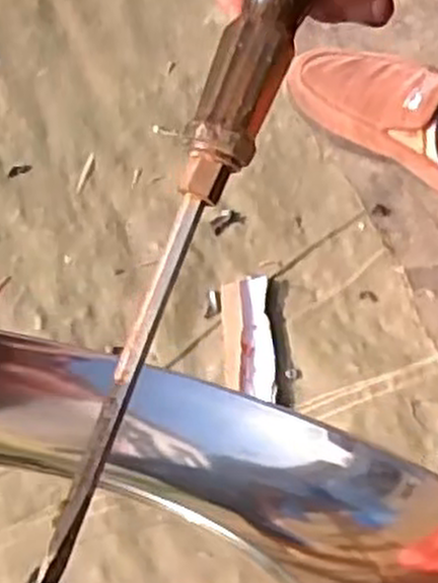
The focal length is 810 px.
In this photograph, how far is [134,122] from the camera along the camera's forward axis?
2.421 ft

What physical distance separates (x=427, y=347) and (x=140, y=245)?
0.253m

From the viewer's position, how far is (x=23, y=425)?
0.982 feet

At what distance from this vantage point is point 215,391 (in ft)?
1.168

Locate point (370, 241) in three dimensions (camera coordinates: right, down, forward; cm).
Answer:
(12.9, -4.5, 71.5)

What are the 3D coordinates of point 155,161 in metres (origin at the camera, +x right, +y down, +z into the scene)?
(-0.058, -0.118, 0.728)

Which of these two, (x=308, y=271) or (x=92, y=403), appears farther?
(x=308, y=271)

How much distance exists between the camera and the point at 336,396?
0.676 metres

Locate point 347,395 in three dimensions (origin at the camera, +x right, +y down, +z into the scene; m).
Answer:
(0.101, 0.081, 0.675)

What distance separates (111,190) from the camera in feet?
2.377

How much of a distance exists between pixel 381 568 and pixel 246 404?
0.437ft

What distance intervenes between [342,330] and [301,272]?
2.30 inches

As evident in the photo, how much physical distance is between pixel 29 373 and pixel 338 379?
0.416 metres

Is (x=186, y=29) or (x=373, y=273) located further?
(x=186, y=29)

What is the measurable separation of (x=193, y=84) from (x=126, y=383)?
0.588 metres

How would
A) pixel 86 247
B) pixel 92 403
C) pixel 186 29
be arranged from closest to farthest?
1. pixel 92 403
2. pixel 86 247
3. pixel 186 29

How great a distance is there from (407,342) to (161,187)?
0.247 m

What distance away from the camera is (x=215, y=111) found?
0.237 meters

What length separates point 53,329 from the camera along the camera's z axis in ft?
2.213

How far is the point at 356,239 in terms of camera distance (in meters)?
0.713

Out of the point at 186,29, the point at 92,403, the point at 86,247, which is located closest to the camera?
the point at 92,403

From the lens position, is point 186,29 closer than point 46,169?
No

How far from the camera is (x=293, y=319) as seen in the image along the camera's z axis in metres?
0.706
